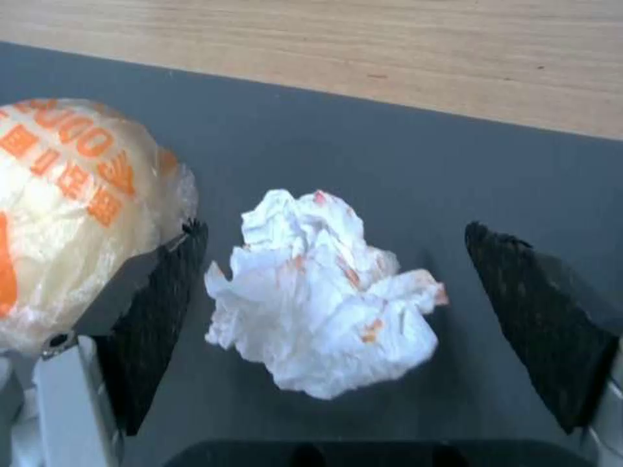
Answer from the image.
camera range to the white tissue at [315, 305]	11.0 cm
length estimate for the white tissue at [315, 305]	7.4 cm
